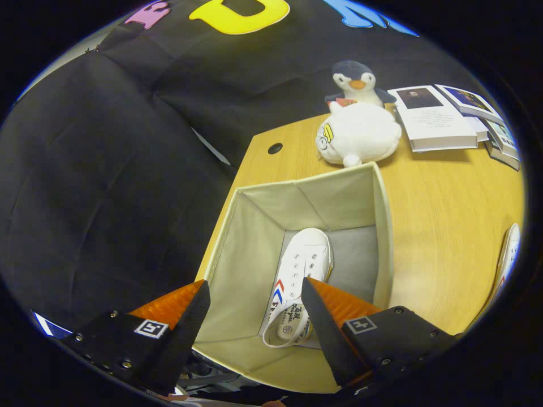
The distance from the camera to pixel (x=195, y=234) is 850 mm.
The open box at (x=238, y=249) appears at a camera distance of 260 mm.
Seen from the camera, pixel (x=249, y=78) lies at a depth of 558 mm.
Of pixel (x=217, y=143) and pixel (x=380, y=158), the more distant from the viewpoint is pixel (x=217, y=143).
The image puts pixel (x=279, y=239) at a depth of 354 mm.
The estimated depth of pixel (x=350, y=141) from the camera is 327 mm.
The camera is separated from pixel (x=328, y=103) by 421 mm.
